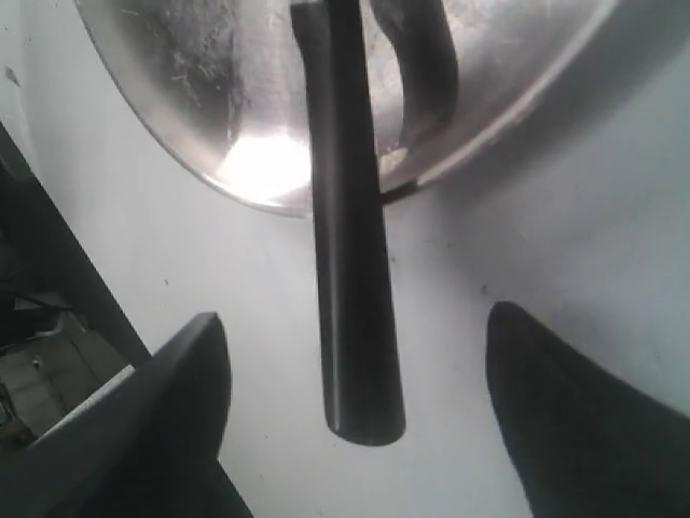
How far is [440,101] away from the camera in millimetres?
127

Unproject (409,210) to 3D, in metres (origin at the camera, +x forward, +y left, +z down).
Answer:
(0.147, -0.018, -0.006)

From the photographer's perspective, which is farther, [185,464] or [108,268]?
[108,268]

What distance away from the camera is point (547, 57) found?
4.33 inches

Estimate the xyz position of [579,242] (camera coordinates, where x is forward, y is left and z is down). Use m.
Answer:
(0.117, -0.052, 0.002)

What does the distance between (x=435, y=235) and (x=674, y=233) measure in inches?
2.19

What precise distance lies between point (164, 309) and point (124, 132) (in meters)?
0.090

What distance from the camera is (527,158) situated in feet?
0.397

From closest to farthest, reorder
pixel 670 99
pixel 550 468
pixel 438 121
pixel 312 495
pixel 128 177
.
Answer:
pixel 550 468
pixel 670 99
pixel 438 121
pixel 312 495
pixel 128 177

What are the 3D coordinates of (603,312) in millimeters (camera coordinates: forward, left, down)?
(116, -56, 17)

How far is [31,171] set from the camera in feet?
1.227

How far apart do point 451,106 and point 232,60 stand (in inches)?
3.32

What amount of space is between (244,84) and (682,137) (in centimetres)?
12.5

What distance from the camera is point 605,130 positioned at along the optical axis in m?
0.109

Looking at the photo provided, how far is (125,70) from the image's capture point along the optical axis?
0.691ft

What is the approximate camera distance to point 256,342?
105mm

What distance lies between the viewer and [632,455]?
0.064 meters

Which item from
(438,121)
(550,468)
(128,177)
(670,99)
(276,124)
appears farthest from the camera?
(128,177)

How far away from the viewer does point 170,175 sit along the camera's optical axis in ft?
0.783

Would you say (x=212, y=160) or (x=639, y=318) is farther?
(x=212, y=160)

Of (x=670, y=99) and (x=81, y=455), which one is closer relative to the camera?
(x=81, y=455)

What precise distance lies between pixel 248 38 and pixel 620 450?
150 mm
